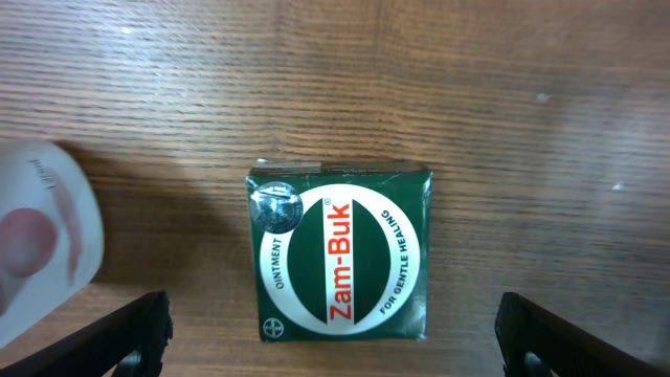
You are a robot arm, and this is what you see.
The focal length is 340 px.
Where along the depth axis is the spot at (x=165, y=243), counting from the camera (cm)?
14.3 cm

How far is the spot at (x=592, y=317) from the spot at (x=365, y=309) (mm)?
112 mm

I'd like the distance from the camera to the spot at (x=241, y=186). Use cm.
13.8 cm

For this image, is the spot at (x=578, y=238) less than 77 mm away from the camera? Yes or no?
no

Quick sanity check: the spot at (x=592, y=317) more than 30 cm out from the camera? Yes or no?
no

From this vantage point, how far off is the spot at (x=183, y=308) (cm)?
15.1 cm

